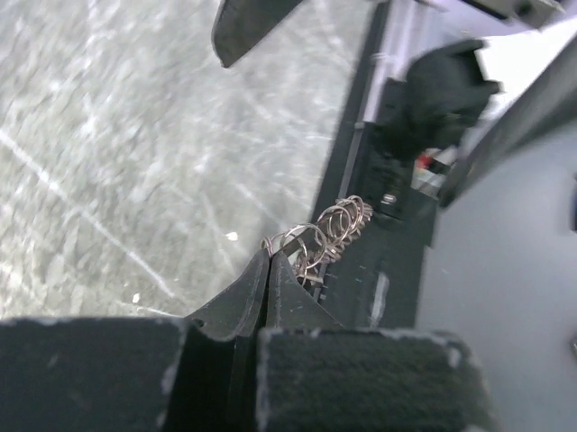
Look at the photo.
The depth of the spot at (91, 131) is 35.1 cm.
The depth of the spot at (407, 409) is 2.9 cm.
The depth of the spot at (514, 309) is 44.1 cm.
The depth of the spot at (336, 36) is 49.2 cm.
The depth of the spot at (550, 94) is 8.4 cm.
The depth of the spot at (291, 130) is 42.3 cm.
